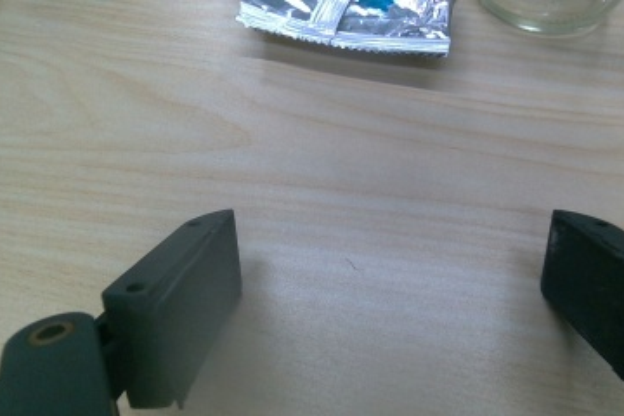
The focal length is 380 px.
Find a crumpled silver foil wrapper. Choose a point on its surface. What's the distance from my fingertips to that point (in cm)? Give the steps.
Where the fingertips would meet: pixel (387, 236), depth ≈ 11.2 cm
Crumpled silver foil wrapper: pixel (345, 19), depth ≈ 14.1 cm
Forward = object depth − fingertip depth = 14.1 − 11.2 = 2.9 cm
Right of the fingertips ≈ -1.3 cm
Down from the fingertips ≈ -7.9 cm
Straight-line distance = √(forward² + right² + down²) = √(2.9² + (-1.3)² + (-7.9)²) = 8.5 cm
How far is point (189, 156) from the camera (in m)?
0.123
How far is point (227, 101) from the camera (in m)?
0.135
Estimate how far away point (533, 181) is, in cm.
12.0
